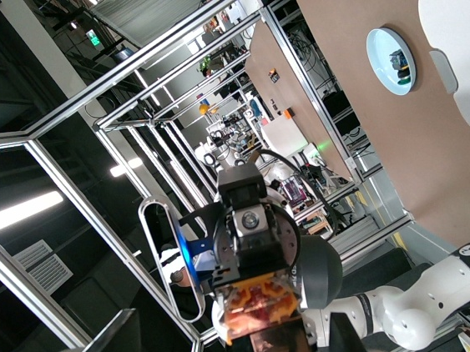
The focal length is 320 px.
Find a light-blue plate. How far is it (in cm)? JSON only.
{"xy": [383, 42], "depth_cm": 80.4}
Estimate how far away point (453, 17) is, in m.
0.37
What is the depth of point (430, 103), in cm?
80.5
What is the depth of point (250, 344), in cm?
17.8
